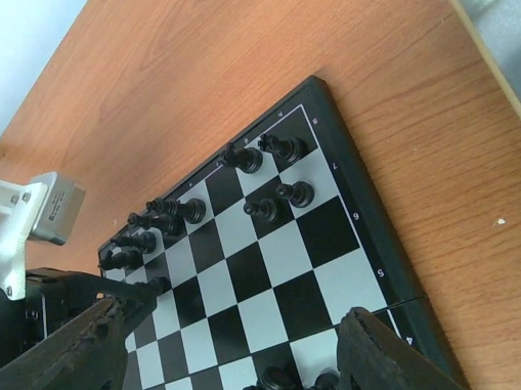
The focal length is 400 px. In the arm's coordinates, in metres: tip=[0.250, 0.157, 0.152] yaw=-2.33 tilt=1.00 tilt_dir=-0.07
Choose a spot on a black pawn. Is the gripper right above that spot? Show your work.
Black pawn: at (299, 195)
Spot straight below the gripper: (444, 295)
Error right in the picture ≈ -0.064 m
Error up in the picture ≈ 0.055 m
Picture right, in the arm's axes = (cos(yaw), sin(yaw)) = (cos(-2.33), sin(-2.33)) = (-0.688, -0.725)
Picture up, in the arm's axes = (-sin(yaw), cos(yaw)) = (0.725, -0.688)
Move = error right × picture right + error up × picture up = -0.064 × (-0.688, -0.725) + 0.055 × (0.725, -0.688) = (0.084, 0.009) m
New position = tip + move = (0.250, 0.157) + (0.084, 0.009) = (0.334, 0.166) m
Length of the move = √(0.084² + 0.009²) = 0.084 m
Lined up (within 0.02 m)? 0.084 ≥ 0.02, so no
